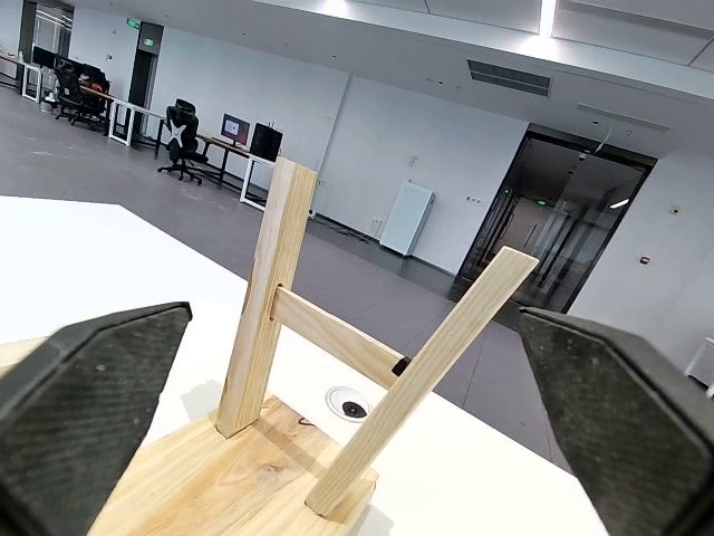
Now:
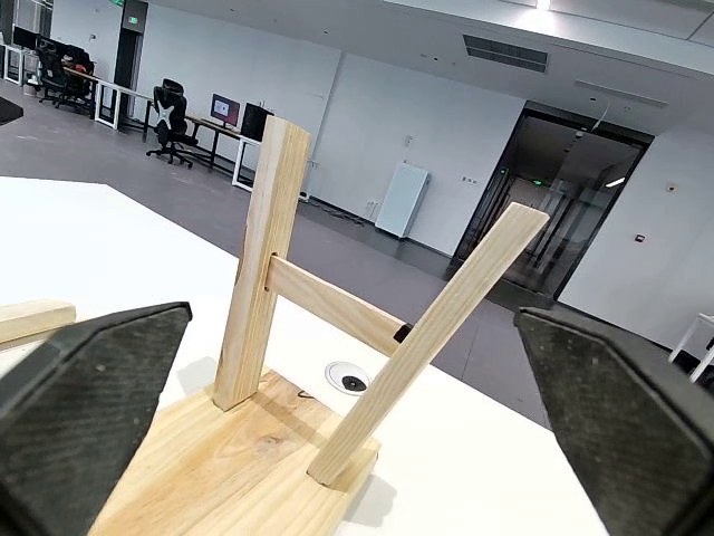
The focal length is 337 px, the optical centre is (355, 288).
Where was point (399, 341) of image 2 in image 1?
[398, 374]
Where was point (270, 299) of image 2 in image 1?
[274, 328]
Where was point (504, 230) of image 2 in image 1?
[497, 273]
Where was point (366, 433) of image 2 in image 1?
[364, 464]
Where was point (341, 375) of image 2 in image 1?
[342, 401]
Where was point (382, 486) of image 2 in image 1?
[379, 517]
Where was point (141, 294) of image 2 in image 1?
hidden
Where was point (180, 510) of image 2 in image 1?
out of view
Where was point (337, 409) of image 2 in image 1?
[336, 437]
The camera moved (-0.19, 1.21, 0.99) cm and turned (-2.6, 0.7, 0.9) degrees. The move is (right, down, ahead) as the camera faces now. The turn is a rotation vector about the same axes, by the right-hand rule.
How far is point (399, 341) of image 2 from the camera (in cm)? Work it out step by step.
Match in image 1: (398, 374)
Lens distortion: small
With the camera's turn undone = (398, 374) rotated by (2.6, -0.7, -0.9) degrees = (395, 357)
Parallax in y = 357 − 341 = 16 px
Pixels from centre = 357 − 288 = 69 px
Depth = (focal length × move down − pixels from centre × move ahead) / parallax = (337 × 1.21 − 69 × 0.99) / 16 = (407.77 − 68.31) / 16 = 339.46 / 16 = 21.2 cm
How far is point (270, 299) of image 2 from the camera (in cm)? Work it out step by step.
Match in image 1: (274, 328)
Lens distortion: small
With the camera's turn undone = (274, 328) rotated by (2.6, -0.7, -0.9) degrees = (271, 314)
Parallax in y = 314 − 299 = 15 px
Pixels from centre = 314 − 288 = 26 px
Depth = (focal length × move down − pixels from centre × move ahead) / parallax = (337 × 1.21 − 26 × 0.99) / 15 = (407.77 − 25.74) / 15 = 382.03 / 15 = 25.5 cm
